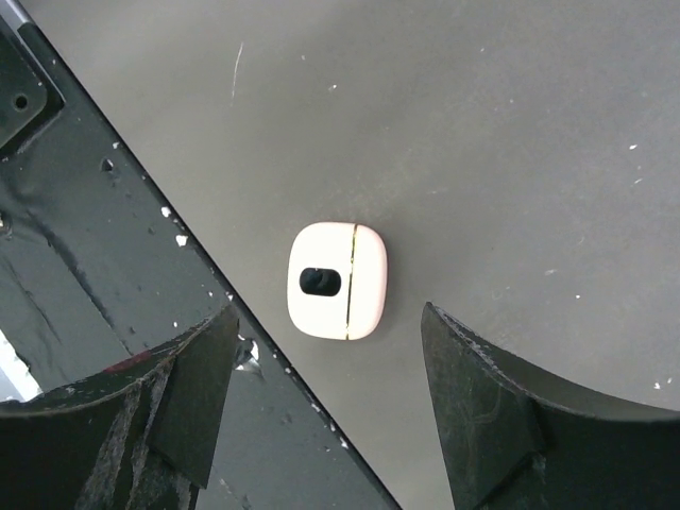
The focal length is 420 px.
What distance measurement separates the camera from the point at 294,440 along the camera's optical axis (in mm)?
209

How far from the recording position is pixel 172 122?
0.213 meters

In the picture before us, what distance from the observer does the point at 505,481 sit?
0.075 meters

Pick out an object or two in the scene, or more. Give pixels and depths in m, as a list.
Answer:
- charging case [338, 282]: 0.183 m
- black base rail [128, 266]: 0.215 m

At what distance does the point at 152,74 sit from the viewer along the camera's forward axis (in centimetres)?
21.4

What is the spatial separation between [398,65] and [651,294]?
6.30 inches

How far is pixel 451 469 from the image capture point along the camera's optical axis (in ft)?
0.361

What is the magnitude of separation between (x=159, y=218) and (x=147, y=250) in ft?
0.058

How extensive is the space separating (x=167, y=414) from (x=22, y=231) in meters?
0.193

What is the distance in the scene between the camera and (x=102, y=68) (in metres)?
0.216

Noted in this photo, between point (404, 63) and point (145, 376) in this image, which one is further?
point (404, 63)

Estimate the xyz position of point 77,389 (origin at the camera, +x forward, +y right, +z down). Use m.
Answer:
(0.078, -0.050, 0.025)

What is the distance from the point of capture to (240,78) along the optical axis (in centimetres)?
20.9

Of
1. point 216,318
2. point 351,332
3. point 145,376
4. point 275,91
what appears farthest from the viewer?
point 275,91

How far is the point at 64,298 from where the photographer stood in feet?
0.714

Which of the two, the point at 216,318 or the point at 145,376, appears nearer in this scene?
the point at 145,376

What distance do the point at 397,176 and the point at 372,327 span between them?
0.073m

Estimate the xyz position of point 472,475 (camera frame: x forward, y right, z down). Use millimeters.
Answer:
(94, 30, 49)
